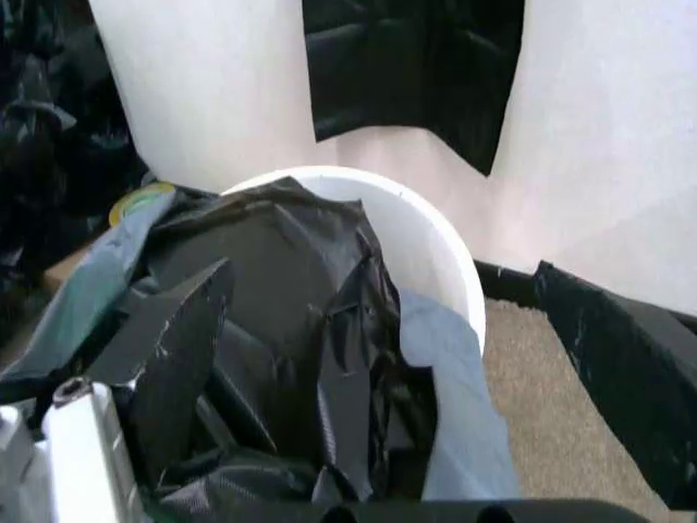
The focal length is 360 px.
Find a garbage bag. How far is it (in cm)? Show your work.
Location: (429, 64)
Edge pixels: (310, 87), (510, 87)
Apparent size = 510 - 310 = 200 px
True size ≈ 25.4 cm
Distance = focal length × true size / apparent size = 360 × 25.4 / 200 = 45.7 cm
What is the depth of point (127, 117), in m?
0.73
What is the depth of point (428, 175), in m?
0.57
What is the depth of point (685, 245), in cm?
48.6
